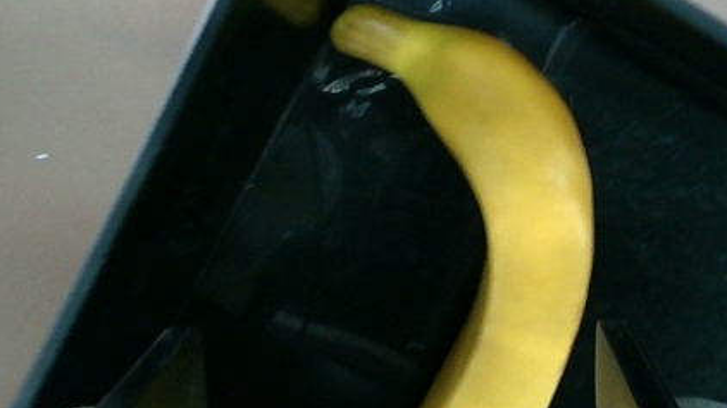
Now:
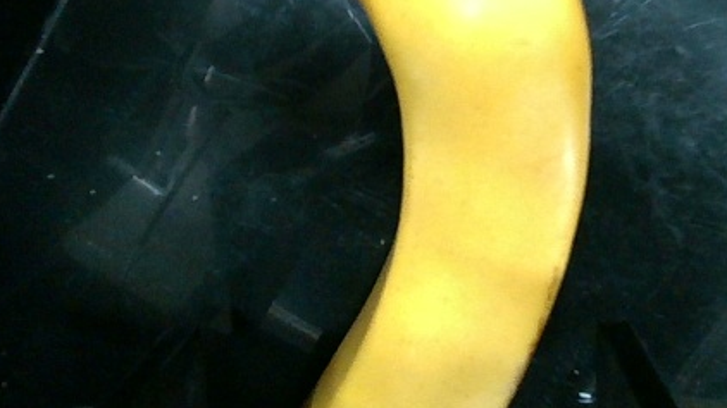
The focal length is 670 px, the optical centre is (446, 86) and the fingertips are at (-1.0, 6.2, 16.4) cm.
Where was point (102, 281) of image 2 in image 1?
[288, 326]
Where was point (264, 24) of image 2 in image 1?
[387, 161]
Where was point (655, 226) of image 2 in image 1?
[640, 267]
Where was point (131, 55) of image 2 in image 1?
[305, 188]
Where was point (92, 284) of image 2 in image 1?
[284, 334]
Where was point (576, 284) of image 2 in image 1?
[592, 308]
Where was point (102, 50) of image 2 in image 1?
[287, 184]
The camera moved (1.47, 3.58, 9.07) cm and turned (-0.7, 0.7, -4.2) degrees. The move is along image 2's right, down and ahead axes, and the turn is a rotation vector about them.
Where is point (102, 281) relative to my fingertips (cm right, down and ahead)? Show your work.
Same point in image 1: (288, 326)
Lens distortion: small
With the camera's turn undone = (288, 326) rotated by (0.7, -0.7, 4.2) degrees = (263, 305)
Parallax in x = 263 - 102 = 161 px
Pixels from centre = 263 - 446 = -183 px
Depth = (focal length · move right - pixels from centre · move ahead) / parallax = (670 · 1.47 - (-183) · 9.07) / 161 = (984.9 - (-1659.81)) / 161 = 2644.71 / 161 = 16.4 cm
Right of the camera = (x - centre x) · depth / focal length = (102 - 446) · 16.4 / 670 = -8.4 cm
Down from the camera = (y - centre y) · depth / focal length = (281 - 86) · 16.4 / 670 = 4.8 cm
Offset = (right, down, depth) - fingertips = (-8.4, 4.8, 16.4) - (-1.0, 6.2, 16.4) = (-7.4, -1.4, 0.0) cm
If I closed now, would that point be between the fingertips? no
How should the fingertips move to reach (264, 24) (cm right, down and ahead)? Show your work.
Same point in image 1: (387, 161)
Lens distortion: small
With the camera's turn undone = (387, 161) rotated by (0.7, -0.7, 4.2) degrees = (374, 148)
Parallax in y = 148 - 24 = 124 px
Pixels from centre = 148 - 86 = 62 px
Depth = (focal length · move down - pixels from centre · move ahead) / parallax = (670 · 3.58 - 62 · 9.07) / 124 = (2398.6 - 562.34) / 124 = 1836.26 / 124 = 14.8 cm
Right of the camera = (x - centre x) · depth / focal length = (264 - 446) · 14.8 / 670 = -4.0 cm
Down from the camera = (y - centre y) · depth / focal length = (24 - 86) · 14.8 / 670 = -1.4 cm
Offset = (right, down, depth) - fingertips = (-4.0, -1.4, 14.8) - (-1.0, 6.2, 16.4) = (-3.0, -7.6, -1.6) cm
If I closed now, would that point be between the fingertips? no
